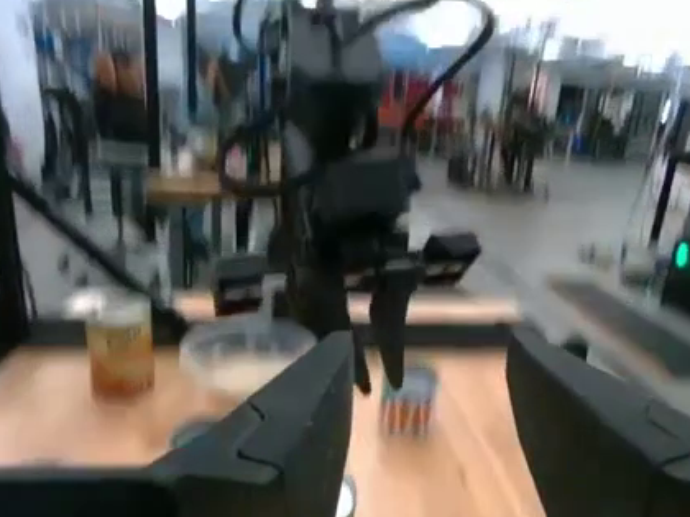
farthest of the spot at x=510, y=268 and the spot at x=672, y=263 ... The spot at x=510, y=268.
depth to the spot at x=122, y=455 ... 0.52 m.
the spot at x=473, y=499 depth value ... 0.48 m.
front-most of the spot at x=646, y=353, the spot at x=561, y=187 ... The spot at x=646, y=353.
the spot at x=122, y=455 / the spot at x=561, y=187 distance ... 5.24 m.
